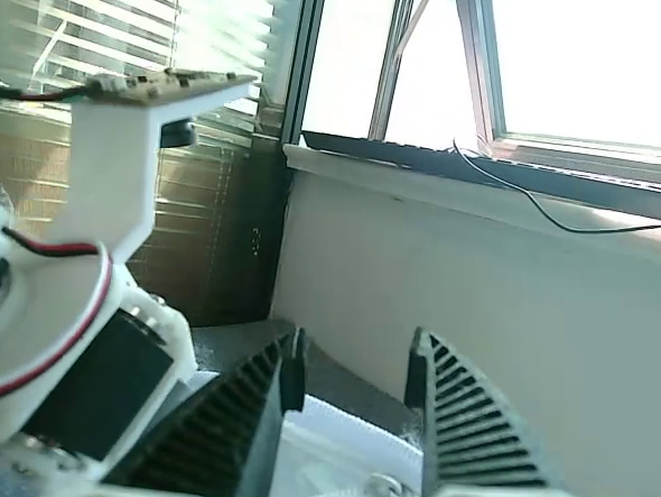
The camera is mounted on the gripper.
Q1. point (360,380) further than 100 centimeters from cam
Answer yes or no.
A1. No.

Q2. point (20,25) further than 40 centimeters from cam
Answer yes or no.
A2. Yes.

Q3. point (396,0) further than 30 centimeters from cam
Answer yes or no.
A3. Yes.

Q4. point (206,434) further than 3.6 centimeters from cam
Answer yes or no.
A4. Yes.

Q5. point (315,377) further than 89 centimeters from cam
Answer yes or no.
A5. No.

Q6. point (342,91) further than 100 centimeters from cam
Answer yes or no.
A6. No.

